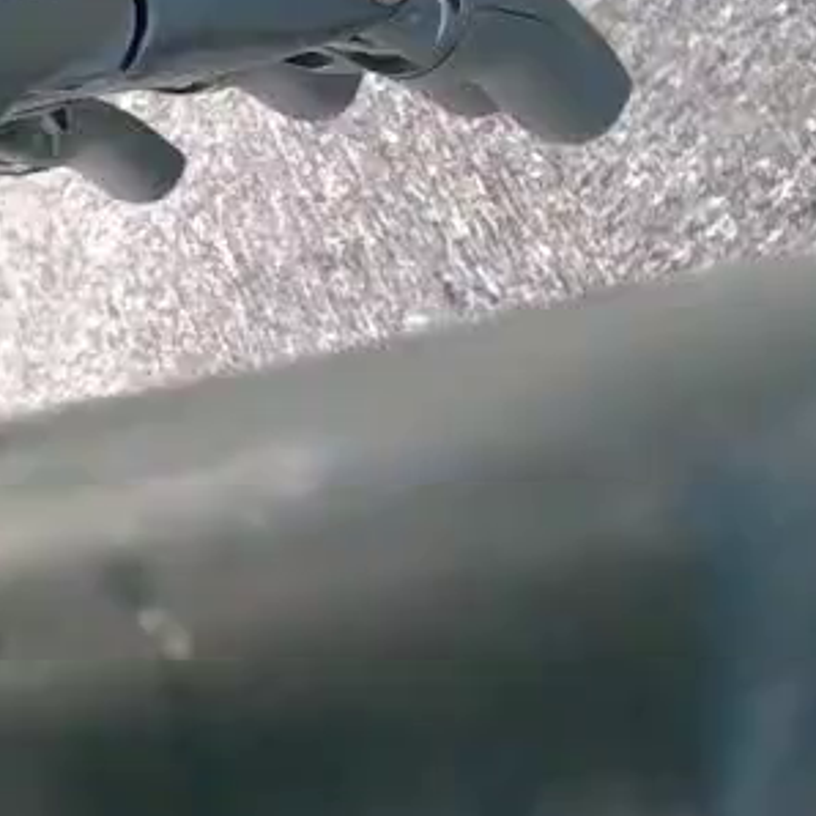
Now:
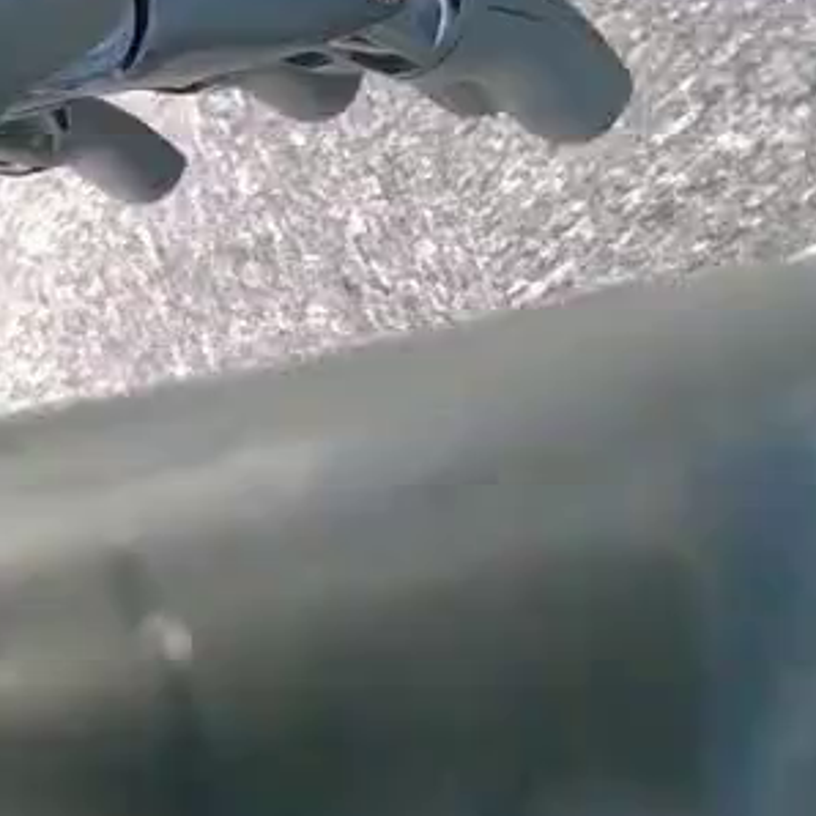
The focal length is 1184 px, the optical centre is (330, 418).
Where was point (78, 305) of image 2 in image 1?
[150, 317]
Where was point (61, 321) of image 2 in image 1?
[132, 334]
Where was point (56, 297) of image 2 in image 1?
[126, 309]
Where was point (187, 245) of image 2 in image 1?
[268, 251]
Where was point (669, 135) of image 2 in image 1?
out of view
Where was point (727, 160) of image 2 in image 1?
out of view
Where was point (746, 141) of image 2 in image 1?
out of view
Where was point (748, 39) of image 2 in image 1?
out of view
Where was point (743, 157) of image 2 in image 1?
out of view
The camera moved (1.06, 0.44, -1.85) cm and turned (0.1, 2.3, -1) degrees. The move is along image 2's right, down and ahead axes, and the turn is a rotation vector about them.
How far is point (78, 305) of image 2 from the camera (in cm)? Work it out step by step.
Same point in image 1: (150, 317)
Lens distortion: small
Without the rotation = (150, 317) rotated by (-0.1, -2.3, 1) degrees = (103, 315)
Disparity in x = 103 - 78 = 25 px
Pixels from centre = 103 - 330 = -227 px
Depth = (focal length * move right - pixels from centre * move ahead) / disparity = (1184 * 1.06 - (-227) * (-1.85)) / 25 = (1255.04 - 419.95) / 25 = 835.09 / 25 = 33.4 cm
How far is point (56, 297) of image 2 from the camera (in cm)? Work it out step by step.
Same point in image 1: (126, 309)
Lens distortion: small
Without the rotation = (126, 309) rotated by (-0.1, -2.3, 1) degrees = (79, 306)
Disparity in x = 79 - 56 = 23 px
Pixels from centre = 79 - 330 = -251 px
Depth = (focal length * move right - pixels from centre * move ahead) / disparity = (1184 * 1.06 - (-251) * (-1.85)) / 23 = (1255.04 - 464.35) / 23 = 790.69 / 23 = 34.4 cm
